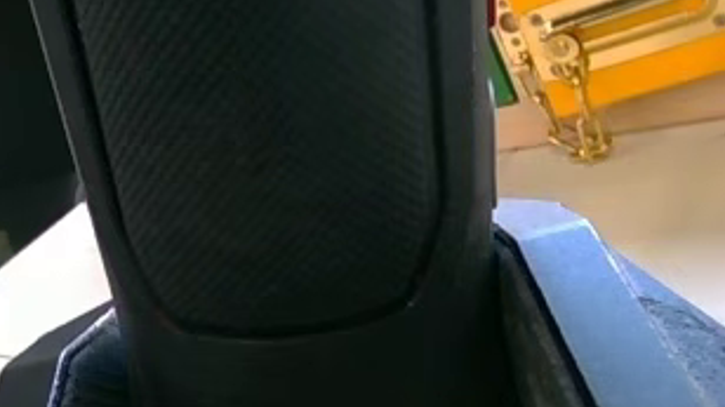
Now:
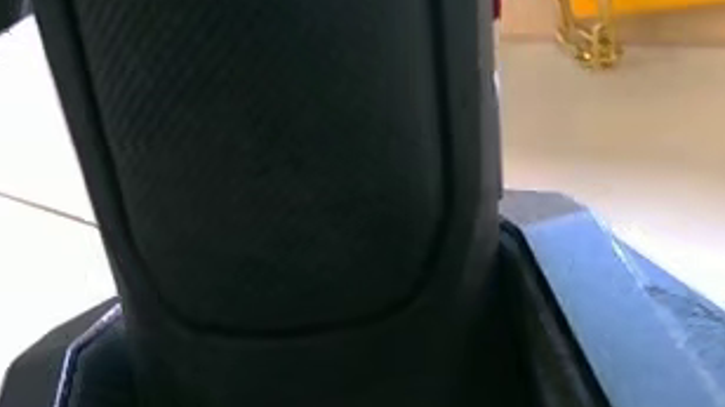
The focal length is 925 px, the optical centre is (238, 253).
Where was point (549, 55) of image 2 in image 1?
[545, 156]
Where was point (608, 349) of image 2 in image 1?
on the gripper
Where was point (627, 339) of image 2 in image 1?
on the gripper
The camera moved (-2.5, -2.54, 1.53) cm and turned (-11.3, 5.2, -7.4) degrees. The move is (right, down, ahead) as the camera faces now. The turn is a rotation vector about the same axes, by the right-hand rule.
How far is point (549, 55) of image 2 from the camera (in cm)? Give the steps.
Same point in image 1: (545, 156)
Lens distortion: small
With the camera's turn undone = (545, 156) rotated by (11.3, -5.2, 7.4) degrees = (485, 7)
Disparity in x = 485 - 549 = -64 px
Pixels from centre = 485 - 238 = 247 px
Depth = (focal length * move right - pixels from centre * move ahead) / disparity = (925 * (-2.5) - 247 * 1.53) / (-64) = (-2312.5 - 377.91) / (-64) = -2690.41 / (-64) = 42.0 cm
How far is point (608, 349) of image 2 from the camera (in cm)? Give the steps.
Same point in image 1: it moves with the camera, so can't triangulate
Estimated depth: about 6.3 cm
